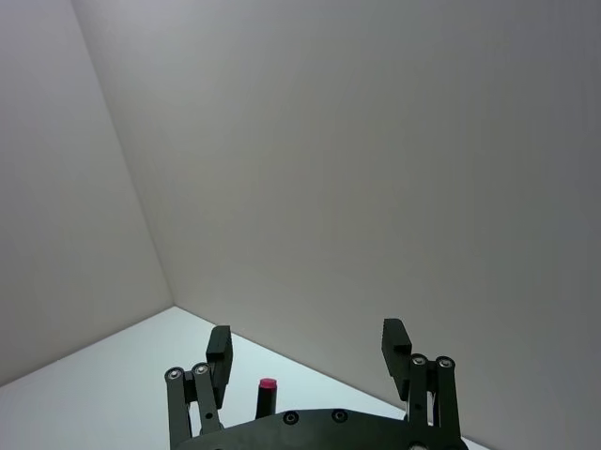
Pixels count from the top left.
Q: Between the spot at pixel 267,301 and the spot at pixel 251,133, what's closest to the camera?
A: the spot at pixel 251,133
Q: Tell me the distance between the spot at pixel 267,301 and the spot at pixel 22,172. No need to be exact.
A: about 55cm
Q: Is the spot at pixel 568,388 nearer the camera than the spot at pixel 22,172, or is it the reverse?
A: the spot at pixel 568,388
Q: I'm trying to tell which is farther from the camera, the spot at pixel 131,211 or the spot at pixel 225,270.
A: the spot at pixel 131,211
Q: The spot at pixel 568,388 and the spot at pixel 59,126: distance? No need to be exact.
A: about 90cm
Q: How far is the spot at pixel 59,126 from me, looking through this camera? No need to be exact.
A: about 75cm
